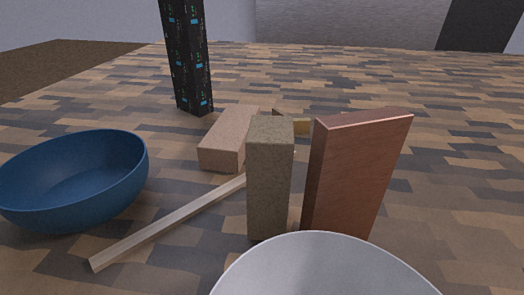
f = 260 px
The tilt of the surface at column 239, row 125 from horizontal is 0 degrees.
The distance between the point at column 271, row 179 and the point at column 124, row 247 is 0.14 m.
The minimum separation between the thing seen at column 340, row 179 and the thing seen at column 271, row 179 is 0.01 m.
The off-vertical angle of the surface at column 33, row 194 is 36 degrees.
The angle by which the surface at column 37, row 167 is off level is 76 degrees.
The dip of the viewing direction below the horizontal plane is 33 degrees.
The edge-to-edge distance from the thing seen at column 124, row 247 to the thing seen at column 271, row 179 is 0.03 m.
